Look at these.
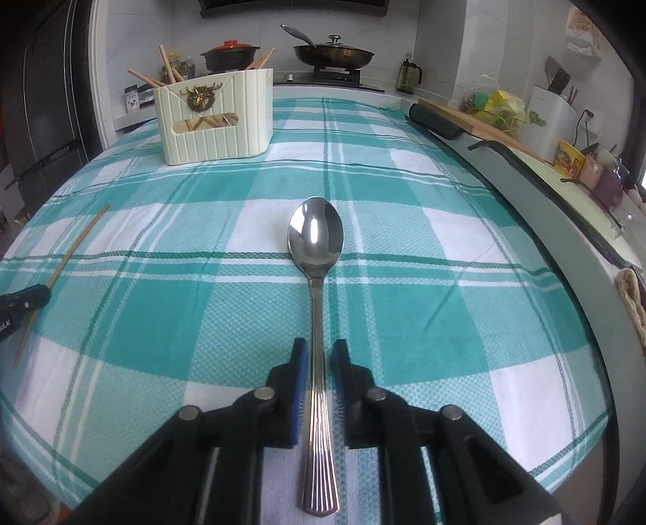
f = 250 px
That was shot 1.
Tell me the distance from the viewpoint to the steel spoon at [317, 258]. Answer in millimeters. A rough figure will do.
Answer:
164
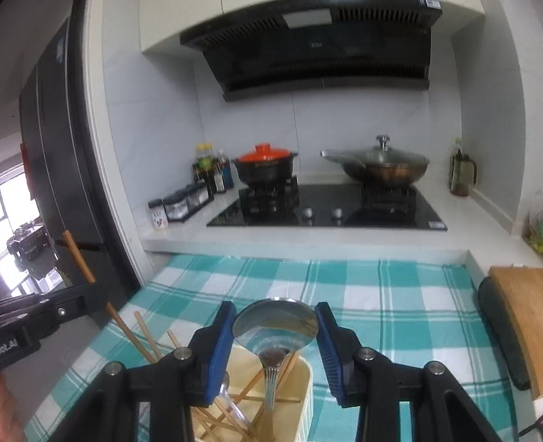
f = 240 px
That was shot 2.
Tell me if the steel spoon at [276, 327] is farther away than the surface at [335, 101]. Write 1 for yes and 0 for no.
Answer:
0
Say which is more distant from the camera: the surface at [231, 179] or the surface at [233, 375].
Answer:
surface at [231, 179]
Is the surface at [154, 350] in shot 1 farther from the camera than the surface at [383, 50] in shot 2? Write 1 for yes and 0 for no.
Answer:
0
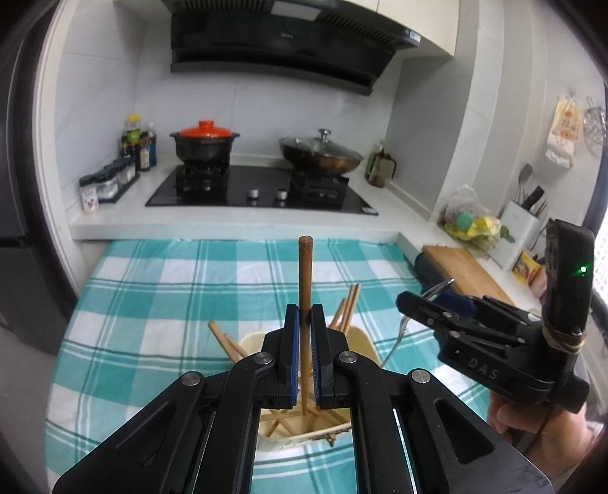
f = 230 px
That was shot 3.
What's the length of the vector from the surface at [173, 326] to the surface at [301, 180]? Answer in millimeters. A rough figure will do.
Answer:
650
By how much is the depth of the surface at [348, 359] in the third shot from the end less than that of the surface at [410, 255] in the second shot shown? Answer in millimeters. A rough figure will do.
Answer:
414
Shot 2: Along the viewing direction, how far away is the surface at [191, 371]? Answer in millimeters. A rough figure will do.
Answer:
74
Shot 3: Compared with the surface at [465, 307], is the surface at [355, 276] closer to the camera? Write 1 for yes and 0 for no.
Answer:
0
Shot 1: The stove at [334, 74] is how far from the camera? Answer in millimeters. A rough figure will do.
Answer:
711
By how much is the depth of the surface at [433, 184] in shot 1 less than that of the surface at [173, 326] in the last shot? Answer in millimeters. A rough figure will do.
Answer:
77
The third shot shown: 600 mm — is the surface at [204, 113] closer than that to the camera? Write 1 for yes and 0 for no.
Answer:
0
